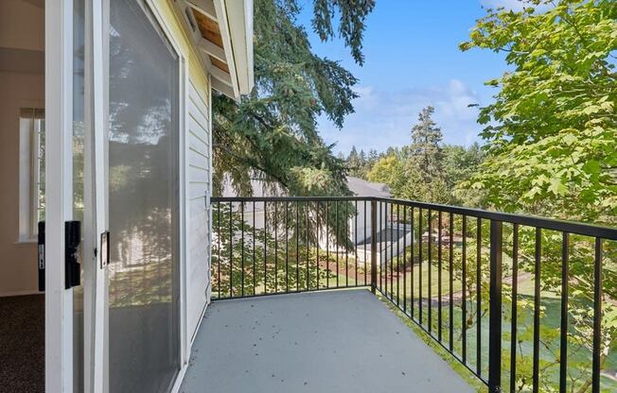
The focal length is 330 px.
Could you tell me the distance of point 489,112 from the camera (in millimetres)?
6289

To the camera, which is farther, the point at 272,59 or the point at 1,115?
the point at 272,59

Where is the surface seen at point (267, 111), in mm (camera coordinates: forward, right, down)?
(5652, -705, -1467)

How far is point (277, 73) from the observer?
5.61 metres

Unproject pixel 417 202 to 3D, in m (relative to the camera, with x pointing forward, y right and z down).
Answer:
(2.35, 0.78, 0.04)

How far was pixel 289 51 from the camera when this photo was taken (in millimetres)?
6496

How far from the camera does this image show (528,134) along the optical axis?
19.2 feet

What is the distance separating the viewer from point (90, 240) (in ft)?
2.71

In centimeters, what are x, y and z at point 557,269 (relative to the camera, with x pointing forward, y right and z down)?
(505, 382, 112)

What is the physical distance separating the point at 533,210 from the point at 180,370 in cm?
738

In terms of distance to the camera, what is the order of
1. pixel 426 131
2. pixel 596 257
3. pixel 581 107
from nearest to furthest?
pixel 596 257
pixel 581 107
pixel 426 131

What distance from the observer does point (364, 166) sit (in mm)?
37219

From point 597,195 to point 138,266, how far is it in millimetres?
5783

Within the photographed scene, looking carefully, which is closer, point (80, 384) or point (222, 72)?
point (80, 384)

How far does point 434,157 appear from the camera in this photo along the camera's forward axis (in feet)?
73.3

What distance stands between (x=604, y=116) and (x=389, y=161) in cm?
2643

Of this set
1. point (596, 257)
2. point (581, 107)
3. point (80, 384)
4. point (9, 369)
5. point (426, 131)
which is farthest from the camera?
point (426, 131)

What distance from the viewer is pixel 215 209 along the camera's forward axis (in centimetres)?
587

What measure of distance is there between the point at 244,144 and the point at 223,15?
4480 mm

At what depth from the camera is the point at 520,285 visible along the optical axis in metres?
9.16

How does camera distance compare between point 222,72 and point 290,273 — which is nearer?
point 222,72

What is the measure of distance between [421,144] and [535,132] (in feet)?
58.6

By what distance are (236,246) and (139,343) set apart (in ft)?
16.3
